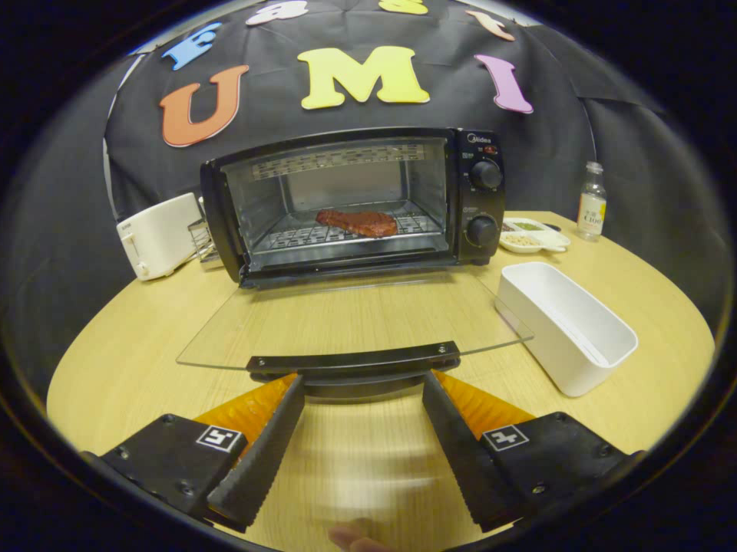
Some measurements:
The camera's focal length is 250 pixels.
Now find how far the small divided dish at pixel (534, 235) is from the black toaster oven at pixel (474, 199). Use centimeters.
Around 20.7 cm
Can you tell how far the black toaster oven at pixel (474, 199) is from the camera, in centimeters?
Around 25.0 cm
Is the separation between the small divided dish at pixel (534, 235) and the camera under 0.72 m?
Yes
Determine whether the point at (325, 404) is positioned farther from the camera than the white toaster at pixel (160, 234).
No
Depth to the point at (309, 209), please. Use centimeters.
Around 45.7 cm
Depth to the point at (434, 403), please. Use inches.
Around 4.5 in
